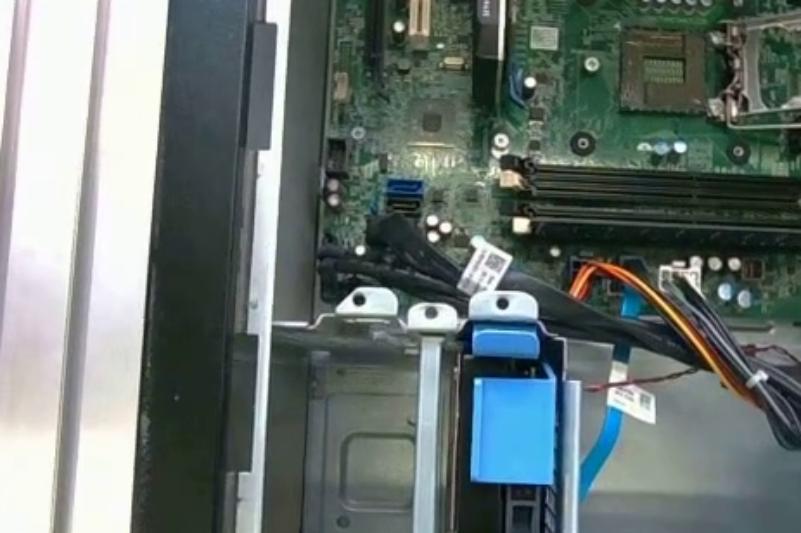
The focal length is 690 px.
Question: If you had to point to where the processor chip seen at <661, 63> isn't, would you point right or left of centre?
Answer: Left

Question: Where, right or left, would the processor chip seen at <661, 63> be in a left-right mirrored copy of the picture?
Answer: Left

